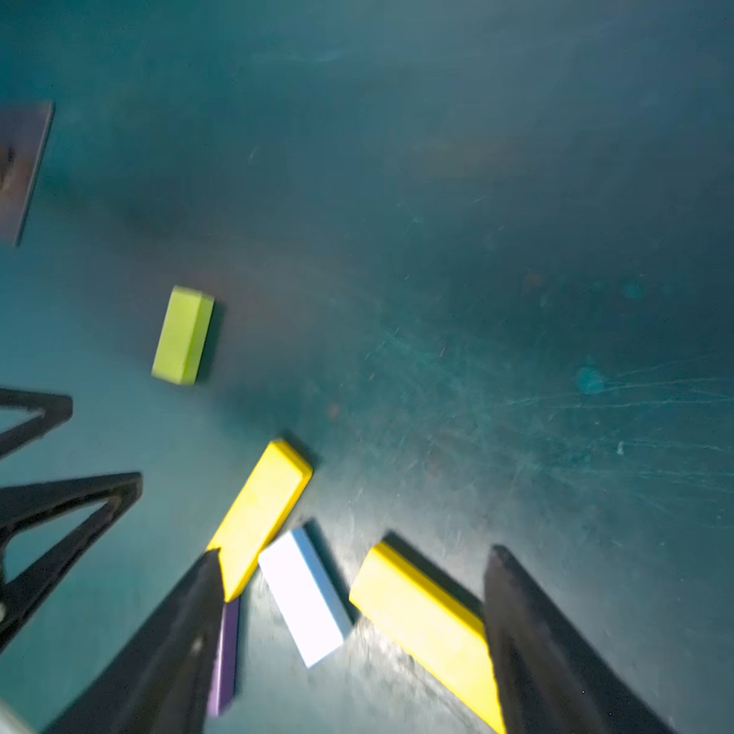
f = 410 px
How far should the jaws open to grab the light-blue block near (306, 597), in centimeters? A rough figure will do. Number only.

4

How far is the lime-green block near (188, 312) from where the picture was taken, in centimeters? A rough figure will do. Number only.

30

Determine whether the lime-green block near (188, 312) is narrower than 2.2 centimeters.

no

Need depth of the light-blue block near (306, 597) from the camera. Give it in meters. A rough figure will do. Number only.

0.24

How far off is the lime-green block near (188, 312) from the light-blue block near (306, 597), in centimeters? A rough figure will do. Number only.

19

